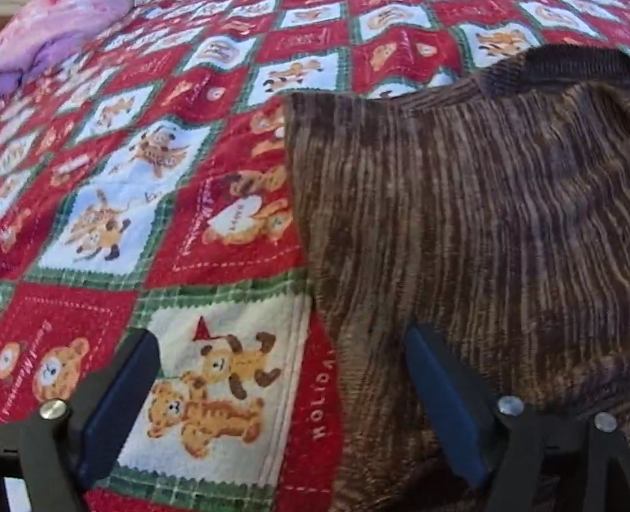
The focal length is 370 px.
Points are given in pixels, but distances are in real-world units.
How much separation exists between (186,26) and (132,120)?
31.7 centimetres

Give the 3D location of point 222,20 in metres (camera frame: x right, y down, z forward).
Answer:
(-0.129, -0.344, 0.449)

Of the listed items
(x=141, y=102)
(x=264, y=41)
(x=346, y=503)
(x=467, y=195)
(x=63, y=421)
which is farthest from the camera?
(x=264, y=41)

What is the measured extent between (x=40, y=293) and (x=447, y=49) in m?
0.325

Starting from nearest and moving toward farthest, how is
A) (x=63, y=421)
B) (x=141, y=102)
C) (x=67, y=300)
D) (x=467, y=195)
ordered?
(x=63, y=421), (x=467, y=195), (x=67, y=300), (x=141, y=102)

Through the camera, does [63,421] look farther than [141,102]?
No

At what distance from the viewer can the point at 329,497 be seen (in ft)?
0.315

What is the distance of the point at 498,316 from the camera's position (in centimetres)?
11.1

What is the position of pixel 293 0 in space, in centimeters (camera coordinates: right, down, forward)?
(-2.3, -37.5, 45.2)

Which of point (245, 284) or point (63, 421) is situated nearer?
point (63, 421)

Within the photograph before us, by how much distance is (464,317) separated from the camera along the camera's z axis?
114 millimetres

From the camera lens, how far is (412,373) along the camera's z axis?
9.9cm

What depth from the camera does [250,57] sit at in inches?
13.05

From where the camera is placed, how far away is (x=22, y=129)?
0.385 meters

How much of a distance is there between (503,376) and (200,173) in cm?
19.1

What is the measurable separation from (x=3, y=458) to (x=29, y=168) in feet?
1.168

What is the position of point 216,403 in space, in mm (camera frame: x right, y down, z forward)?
(-34, 54, 123)

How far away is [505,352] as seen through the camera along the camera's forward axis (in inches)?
4.10

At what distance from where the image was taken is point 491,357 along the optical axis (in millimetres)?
104

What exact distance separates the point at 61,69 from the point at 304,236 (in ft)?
2.482

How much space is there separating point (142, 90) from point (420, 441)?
385 mm

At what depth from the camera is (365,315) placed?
0.117m

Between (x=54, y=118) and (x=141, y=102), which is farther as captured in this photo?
(x=54, y=118)
